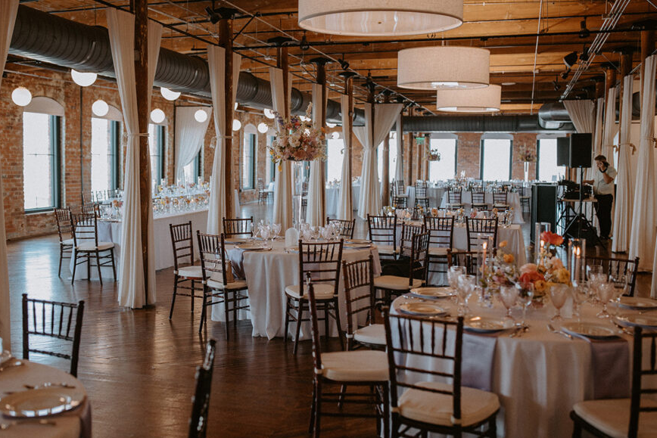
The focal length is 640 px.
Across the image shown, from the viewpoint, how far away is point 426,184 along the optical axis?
20.9 m

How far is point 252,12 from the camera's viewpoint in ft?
31.8

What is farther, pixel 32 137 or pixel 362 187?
pixel 362 187

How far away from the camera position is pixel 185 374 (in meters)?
4.97

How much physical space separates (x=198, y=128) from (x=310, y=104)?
1037 cm

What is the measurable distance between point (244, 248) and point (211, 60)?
3.61m

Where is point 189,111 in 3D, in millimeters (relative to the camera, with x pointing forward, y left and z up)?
(18156, 3974, 3076)

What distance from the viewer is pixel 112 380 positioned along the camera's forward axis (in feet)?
15.7

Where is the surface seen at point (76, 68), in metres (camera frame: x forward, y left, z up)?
(7.62, 3.05, 1.82)

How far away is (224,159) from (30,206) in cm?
625

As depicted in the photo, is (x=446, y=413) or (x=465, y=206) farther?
(x=465, y=206)

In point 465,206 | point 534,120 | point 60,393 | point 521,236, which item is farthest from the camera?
point 534,120

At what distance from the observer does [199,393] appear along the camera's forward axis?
88.7 inches

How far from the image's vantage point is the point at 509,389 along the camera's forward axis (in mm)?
3299

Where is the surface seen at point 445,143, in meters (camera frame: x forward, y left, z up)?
(30.01, -5.44, 3.53)

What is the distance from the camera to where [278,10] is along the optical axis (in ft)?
31.0

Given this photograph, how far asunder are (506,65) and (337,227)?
9253 millimetres

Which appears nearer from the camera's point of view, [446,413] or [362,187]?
[446,413]

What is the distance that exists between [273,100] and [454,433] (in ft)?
27.9

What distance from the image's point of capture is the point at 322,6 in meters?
2.62

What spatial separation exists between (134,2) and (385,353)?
16.8 ft

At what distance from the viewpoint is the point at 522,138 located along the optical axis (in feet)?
94.9

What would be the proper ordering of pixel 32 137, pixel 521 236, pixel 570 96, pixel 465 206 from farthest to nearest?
1. pixel 570 96
2. pixel 465 206
3. pixel 32 137
4. pixel 521 236
